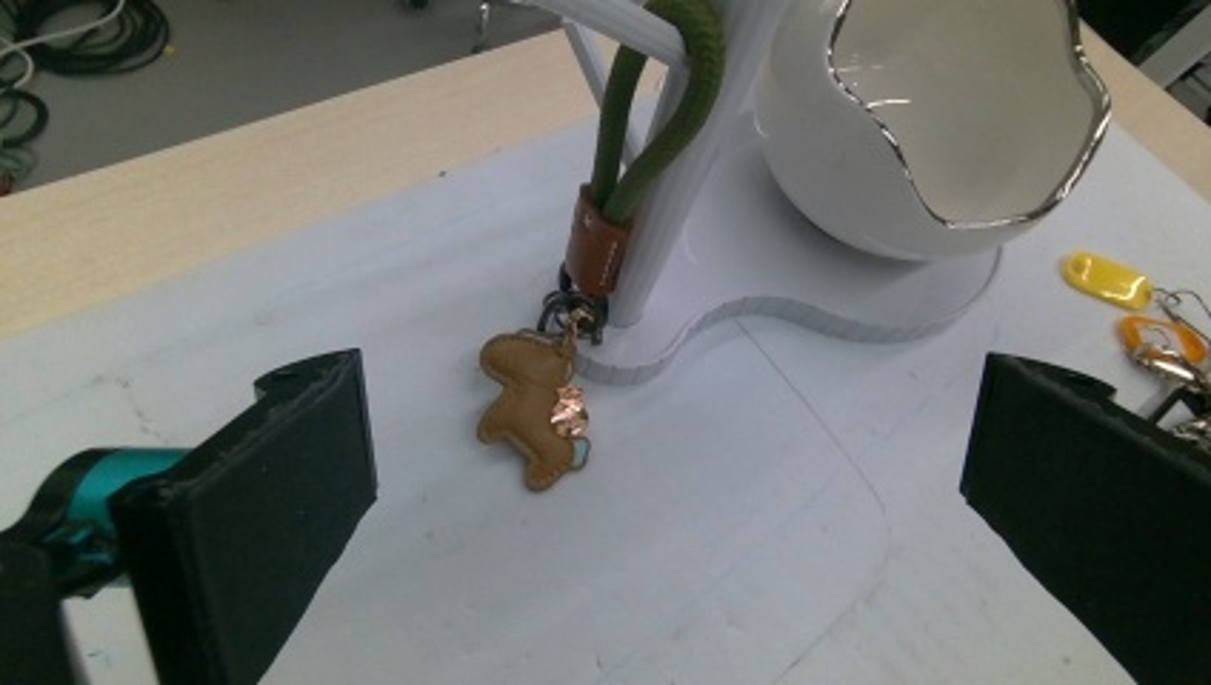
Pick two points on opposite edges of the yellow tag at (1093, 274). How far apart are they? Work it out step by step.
True span ≈ 5.2 cm
Opposite edges: (1060, 262), (1151, 297)
Span in the image = √((1151 - 1060)² + (297 - 262)²) = 97 px
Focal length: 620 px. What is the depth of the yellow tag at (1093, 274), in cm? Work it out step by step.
Distance = focal length · true span / span in the image = 620 · 5.2 / 97 = 33.2 cm
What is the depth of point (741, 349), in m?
0.266
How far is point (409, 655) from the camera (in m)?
0.194
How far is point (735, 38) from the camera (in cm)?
13.5
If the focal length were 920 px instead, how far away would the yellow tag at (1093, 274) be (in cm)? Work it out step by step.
Distance = focal length · true span / span in the image = 920 · 5.2 / 97 = 49.3 cm
